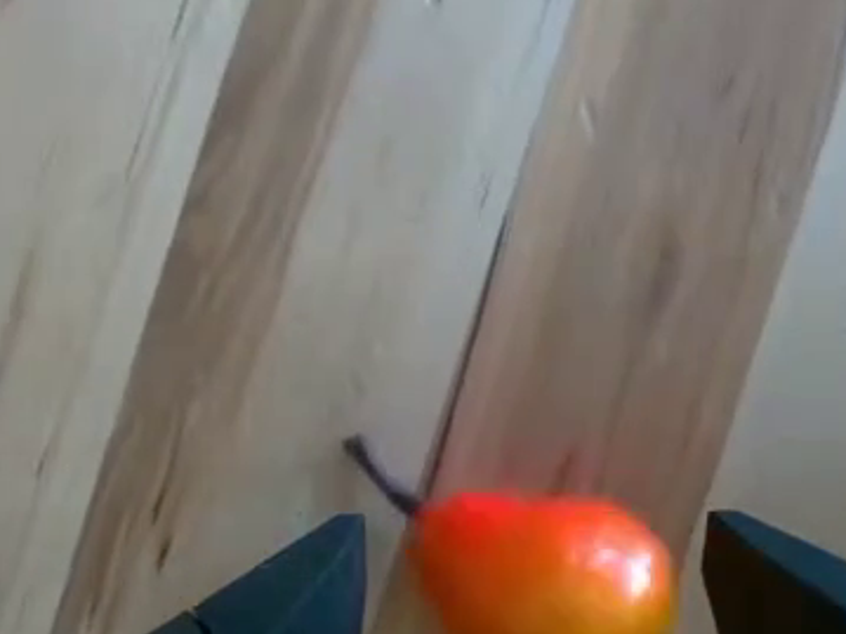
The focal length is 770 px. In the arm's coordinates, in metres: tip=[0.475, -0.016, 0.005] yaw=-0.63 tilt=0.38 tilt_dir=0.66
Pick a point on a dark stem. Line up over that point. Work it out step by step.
Dark stem: at (401, 498)
Spot straight below the gripper: (552, 537)
Offset right in the picture ≈ -0.021 m
Offset up in the picture ≈ 0.005 m
Picture right, in the arm's axes = (cos(yaw), sin(yaw)) = (cos(-0.63), sin(-0.63)) = (0.808, -0.589)
Picture up, in the arm's axes = (-sin(yaw), cos(yaw)) = (0.589, 0.808)
Move = offset right · picture right + offset up · picture up = -0.021 · (0.808, -0.589) + 0.005 · (0.589, 0.808) = (-0.014, 0.016) m
New position = tip + move = (0.475, -0.016) + (-0.014, 0.016) = (0.461, 0.000) m
Distance to move = √((-0.014)² + 0.016²) = 0.021 m
Lined up to begin with (within 0.02 m)? 0.021 ≥ 0.02, so no
